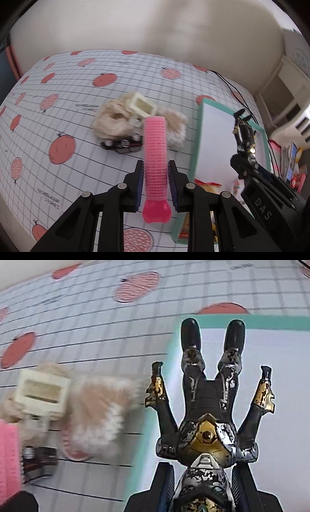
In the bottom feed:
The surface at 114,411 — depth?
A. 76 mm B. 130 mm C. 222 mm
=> C. 222 mm
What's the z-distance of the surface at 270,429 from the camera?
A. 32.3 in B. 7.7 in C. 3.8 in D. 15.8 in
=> B. 7.7 in
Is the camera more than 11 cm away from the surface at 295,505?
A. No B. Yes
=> B. Yes
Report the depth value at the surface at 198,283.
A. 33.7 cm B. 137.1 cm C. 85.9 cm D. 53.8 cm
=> A. 33.7 cm
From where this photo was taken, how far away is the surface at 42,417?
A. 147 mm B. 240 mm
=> B. 240 mm
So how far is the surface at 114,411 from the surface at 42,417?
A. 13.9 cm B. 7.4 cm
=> B. 7.4 cm
